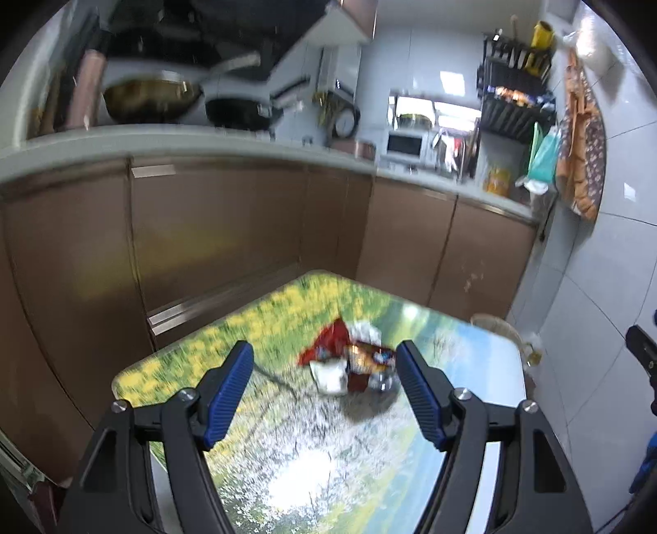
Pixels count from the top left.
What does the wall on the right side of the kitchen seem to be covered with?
It seems to be covered with glossy white ceramic tiles.
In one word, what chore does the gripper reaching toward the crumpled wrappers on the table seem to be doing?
Tidying
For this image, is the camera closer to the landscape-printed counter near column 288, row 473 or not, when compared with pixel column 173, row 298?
Yes
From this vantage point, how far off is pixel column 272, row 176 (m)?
0.646
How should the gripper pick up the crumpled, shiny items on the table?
Gently, with a light pinch
